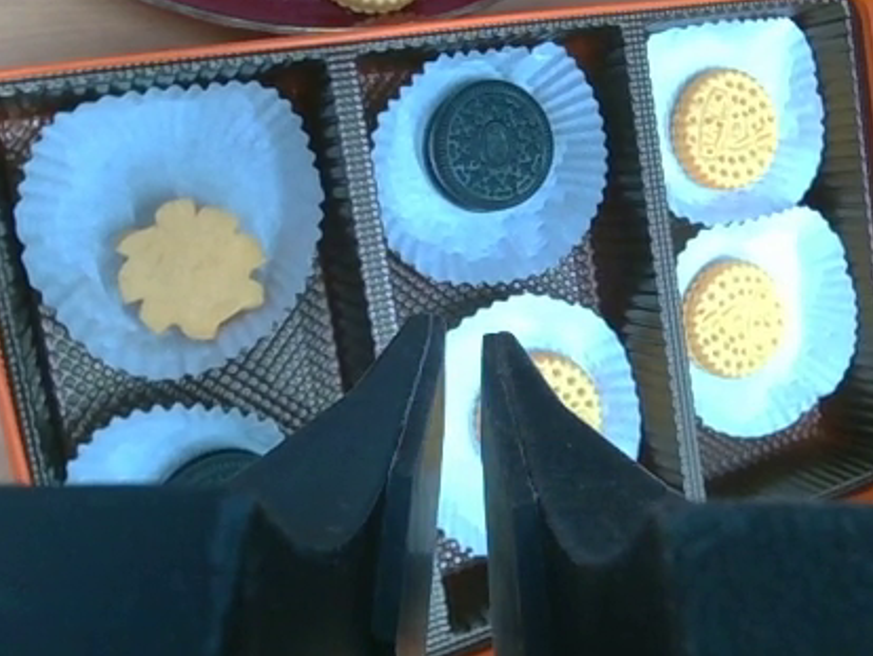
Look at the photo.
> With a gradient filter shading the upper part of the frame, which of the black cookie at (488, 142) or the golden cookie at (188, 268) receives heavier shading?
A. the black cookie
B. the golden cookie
A. the black cookie
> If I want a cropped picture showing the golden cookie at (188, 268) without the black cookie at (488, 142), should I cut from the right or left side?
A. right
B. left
A. right
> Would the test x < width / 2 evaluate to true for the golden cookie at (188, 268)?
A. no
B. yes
B. yes
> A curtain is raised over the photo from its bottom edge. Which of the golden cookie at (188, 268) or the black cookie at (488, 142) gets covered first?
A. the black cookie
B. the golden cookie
B. the golden cookie
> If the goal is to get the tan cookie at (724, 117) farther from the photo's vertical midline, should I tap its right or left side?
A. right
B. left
B. left
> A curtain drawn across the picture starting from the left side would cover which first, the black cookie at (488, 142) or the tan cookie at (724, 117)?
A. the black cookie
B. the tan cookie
A. the black cookie
